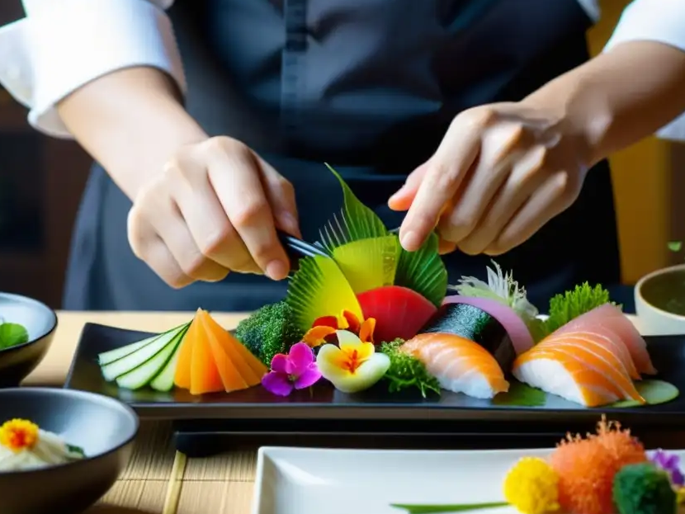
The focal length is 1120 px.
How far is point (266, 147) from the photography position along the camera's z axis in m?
1.67

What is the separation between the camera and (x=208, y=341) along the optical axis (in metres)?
1.12

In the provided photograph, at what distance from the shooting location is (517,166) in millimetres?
1263

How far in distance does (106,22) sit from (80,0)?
7 centimetres

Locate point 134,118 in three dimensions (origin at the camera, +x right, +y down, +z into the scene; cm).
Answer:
(-26, -17, 141)

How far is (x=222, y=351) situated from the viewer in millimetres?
1127

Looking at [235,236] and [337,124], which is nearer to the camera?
[235,236]

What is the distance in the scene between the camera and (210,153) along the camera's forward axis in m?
1.23

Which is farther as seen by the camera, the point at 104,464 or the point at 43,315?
the point at 43,315

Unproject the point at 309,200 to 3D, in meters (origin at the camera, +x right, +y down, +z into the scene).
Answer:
(-0.05, -0.08, 1.63)

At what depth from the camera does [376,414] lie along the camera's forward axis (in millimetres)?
1073

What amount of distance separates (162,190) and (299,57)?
43 cm

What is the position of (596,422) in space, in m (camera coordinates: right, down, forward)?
(0.24, 0.16, 1.06)

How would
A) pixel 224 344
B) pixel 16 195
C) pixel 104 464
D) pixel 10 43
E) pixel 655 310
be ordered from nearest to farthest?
pixel 104 464
pixel 224 344
pixel 655 310
pixel 10 43
pixel 16 195

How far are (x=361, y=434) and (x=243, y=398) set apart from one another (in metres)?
0.12

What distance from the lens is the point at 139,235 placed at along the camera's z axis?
131 cm

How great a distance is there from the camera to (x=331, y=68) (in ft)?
5.26

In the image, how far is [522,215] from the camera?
131 centimetres

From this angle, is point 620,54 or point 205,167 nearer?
point 205,167

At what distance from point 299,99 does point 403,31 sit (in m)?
0.18

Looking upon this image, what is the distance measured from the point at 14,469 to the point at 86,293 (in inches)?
39.1

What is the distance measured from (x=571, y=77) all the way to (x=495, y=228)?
248mm

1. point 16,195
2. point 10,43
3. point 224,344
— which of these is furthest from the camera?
point 16,195
